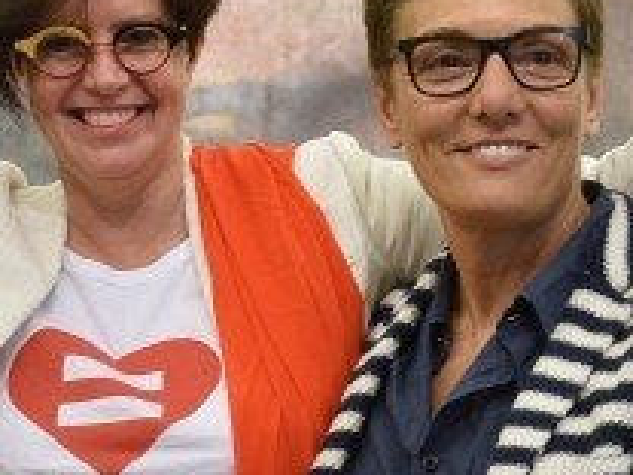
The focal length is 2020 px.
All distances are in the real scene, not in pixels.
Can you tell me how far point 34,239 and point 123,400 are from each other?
0.27 m

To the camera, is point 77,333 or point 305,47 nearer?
point 77,333

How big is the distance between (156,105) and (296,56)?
4.73ft

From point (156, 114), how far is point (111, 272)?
0.19 metres

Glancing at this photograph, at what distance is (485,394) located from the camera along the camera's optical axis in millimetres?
1939

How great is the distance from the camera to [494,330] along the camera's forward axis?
2.04 meters

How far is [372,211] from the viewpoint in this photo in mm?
2425

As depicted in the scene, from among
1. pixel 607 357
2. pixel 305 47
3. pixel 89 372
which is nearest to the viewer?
pixel 607 357

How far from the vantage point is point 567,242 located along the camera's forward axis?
205 cm

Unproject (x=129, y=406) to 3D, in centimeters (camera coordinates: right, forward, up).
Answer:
(-21, 221, -19)

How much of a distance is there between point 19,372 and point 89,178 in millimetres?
243

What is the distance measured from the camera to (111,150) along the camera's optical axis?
2.31m

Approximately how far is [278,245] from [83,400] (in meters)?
0.31

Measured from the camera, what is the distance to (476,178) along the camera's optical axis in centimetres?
202

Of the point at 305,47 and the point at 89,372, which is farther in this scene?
the point at 305,47

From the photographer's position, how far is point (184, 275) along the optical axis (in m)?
2.37

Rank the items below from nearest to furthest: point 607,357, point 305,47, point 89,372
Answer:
point 607,357
point 89,372
point 305,47

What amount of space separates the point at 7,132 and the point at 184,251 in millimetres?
1439

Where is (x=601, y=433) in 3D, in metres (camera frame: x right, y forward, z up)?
(0.25, 1.81, -0.17)

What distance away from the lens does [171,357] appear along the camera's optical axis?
2.27 metres

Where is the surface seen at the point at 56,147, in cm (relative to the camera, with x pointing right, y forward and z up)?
(-30, 235, 11)

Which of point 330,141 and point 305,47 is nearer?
point 330,141

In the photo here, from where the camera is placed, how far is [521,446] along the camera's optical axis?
1.83 meters
